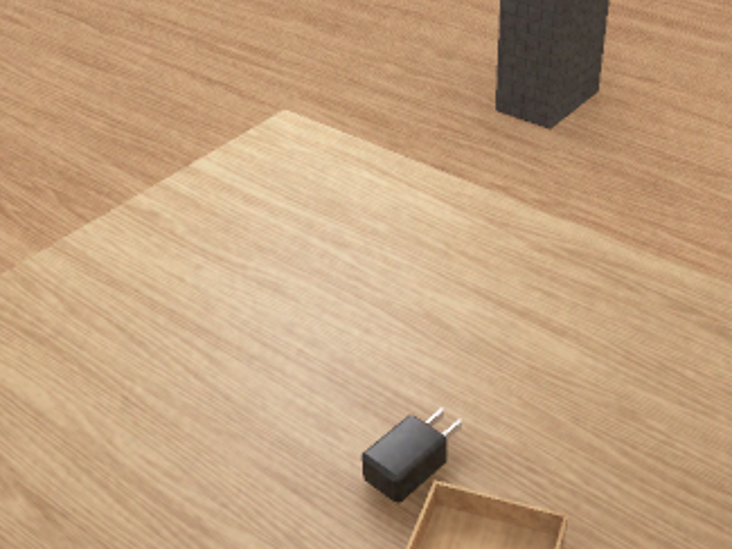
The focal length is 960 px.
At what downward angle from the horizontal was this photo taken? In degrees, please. 38
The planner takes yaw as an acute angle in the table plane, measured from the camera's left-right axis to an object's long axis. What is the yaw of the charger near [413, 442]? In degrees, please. 46
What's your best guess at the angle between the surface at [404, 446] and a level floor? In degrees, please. 0
